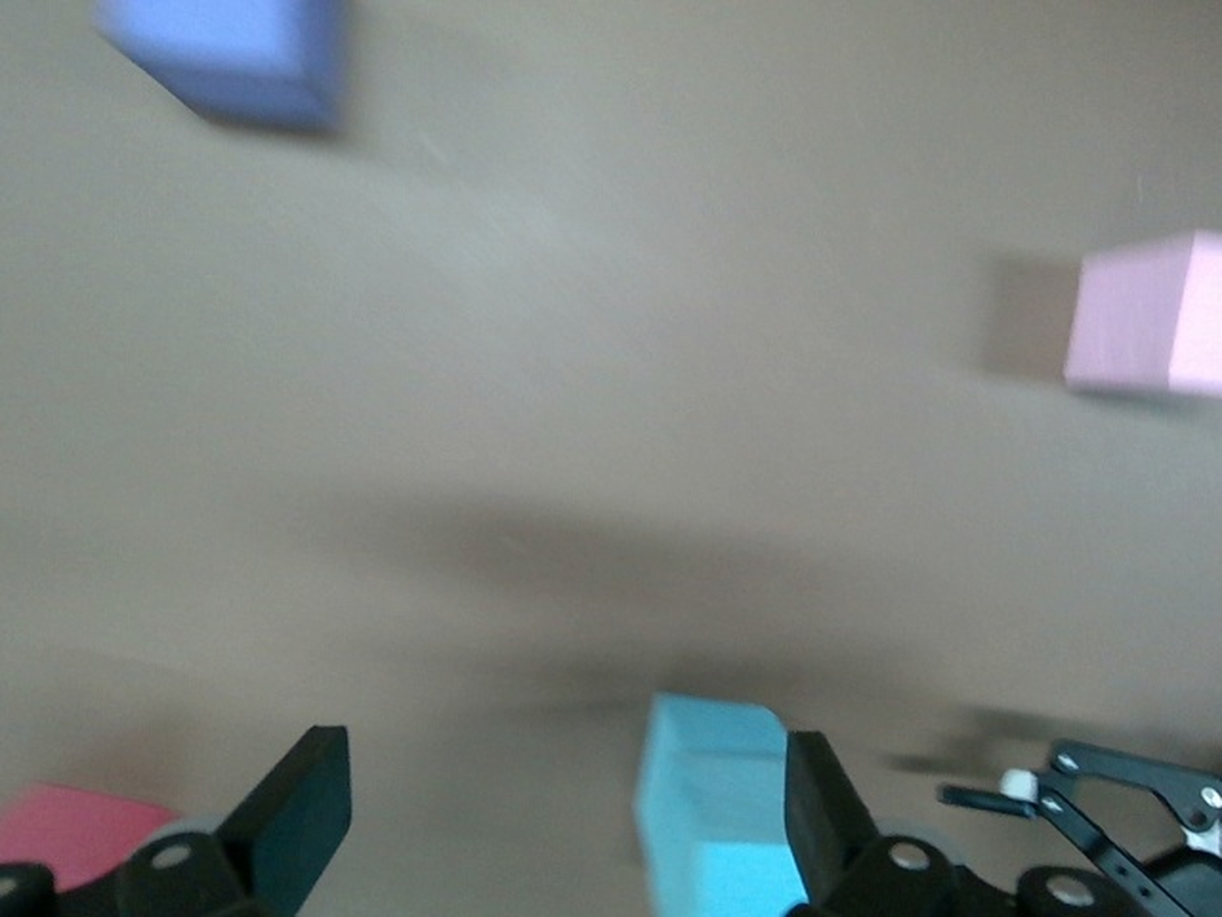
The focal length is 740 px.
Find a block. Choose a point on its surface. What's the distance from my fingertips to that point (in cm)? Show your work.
Where the fingertips would meet: at (570, 746), depth ≈ 16.4 cm
Block: at (1148, 319), depth ≈ 31.6 cm
Forward = object depth - fingertip depth = 31.6 - 16.4 = 15.2 cm
Right of the fingertips ≈ 24.0 cm
Down from the fingertips ≈ -12.6 cm
Straight-line distance = √(forward² + right² + down²) = √(15.2² + 24.0² + (-12.6)²) = 31.1 cm
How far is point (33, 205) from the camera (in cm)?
30.8
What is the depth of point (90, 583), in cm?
33.1
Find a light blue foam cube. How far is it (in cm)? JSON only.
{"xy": [711, 793], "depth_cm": 28.4}
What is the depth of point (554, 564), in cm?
35.3
